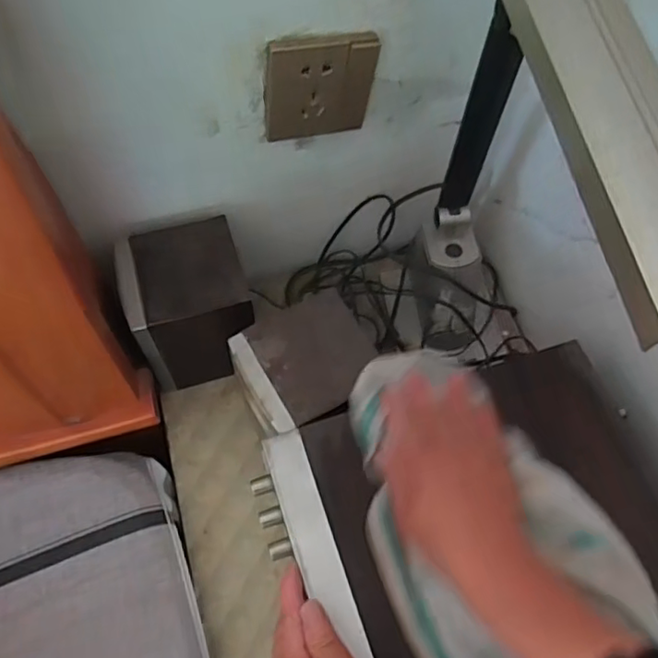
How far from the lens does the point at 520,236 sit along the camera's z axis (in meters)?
0.633

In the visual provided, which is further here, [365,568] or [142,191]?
[142,191]

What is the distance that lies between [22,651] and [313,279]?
429mm

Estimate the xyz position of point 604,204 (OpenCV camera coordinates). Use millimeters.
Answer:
(126, -57, 272)

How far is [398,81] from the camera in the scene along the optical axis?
498 mm

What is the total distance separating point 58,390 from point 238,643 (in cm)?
26.3

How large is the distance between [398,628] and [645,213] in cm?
29.4

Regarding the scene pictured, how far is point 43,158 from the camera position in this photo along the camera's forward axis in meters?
0.457

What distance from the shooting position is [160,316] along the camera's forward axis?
19.74 inches

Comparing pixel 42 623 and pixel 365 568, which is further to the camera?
pixel 42 623

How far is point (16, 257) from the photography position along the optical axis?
0.344 meters

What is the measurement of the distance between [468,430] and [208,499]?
0.908ft

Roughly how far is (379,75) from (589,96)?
0.237 meters

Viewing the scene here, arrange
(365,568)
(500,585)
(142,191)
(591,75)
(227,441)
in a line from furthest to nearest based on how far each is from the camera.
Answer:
1. (227,441)
2. (142,191)
3. (365,568)
4. (500,585)
5. (591,75)

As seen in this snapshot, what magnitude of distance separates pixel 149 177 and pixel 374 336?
275 mm

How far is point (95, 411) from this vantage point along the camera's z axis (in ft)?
1.666

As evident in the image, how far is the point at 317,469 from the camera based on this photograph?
0.439 metres

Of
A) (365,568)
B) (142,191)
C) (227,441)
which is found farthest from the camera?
(227,441)

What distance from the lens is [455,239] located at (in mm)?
598

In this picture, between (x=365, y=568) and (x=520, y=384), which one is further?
(x=520, y=384)

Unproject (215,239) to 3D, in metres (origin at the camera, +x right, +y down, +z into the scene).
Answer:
(-0.104, -0.082, 0.540)

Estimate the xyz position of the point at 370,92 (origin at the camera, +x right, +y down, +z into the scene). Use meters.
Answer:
(0.035, -0.198, 0.499)

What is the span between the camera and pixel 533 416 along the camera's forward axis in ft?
1.513
